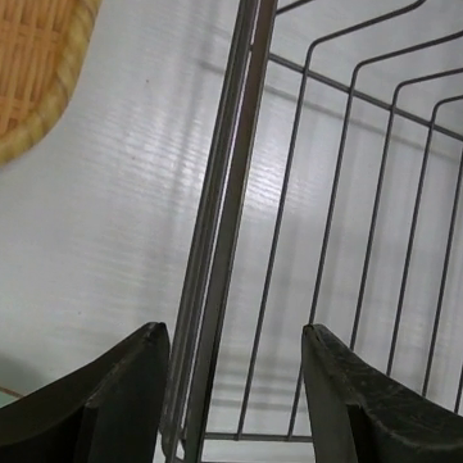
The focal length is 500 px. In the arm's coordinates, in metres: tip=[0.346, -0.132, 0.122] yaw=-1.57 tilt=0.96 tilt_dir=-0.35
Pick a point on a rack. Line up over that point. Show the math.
Rack: at (418, 205)
Going straight down, the gripper lands at: (141, 308)
Error right in the picture: about 0.178 m
Error up in the picture: about 0.060 m
Picture right, in the arm's axes = (cos(yaw), sin(yaw)) = (cos(-1.57), sin(-1.57)) = (0.001, -1.000)
Picture up, in the arm's axes = (-sin(yaw), cos(yaw)) = (1.000, 0.001)
Move = error right * picture right + error up * picture up = 0.178 * (0.001, -1.000) + 0.060 * (1.000, 0.001) = (0.060, -0.178) m
Goal = tip + move = (0.346, -0.132) + (0.060, -0.178) = (0.406, -0.310) m
Length of the move = sqrt(0.060^2 + (-0.178)^2) = 0.188 m
Lined up before moving (within 0.02 m)? 0.188 >= 0.02, so no
